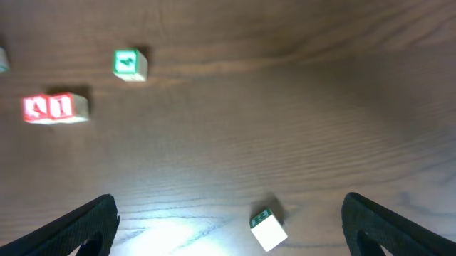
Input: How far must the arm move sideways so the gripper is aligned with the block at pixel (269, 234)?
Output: About 4.8 cm right, I think.
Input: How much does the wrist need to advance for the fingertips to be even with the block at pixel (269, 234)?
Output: That'd be 11.2 cm.
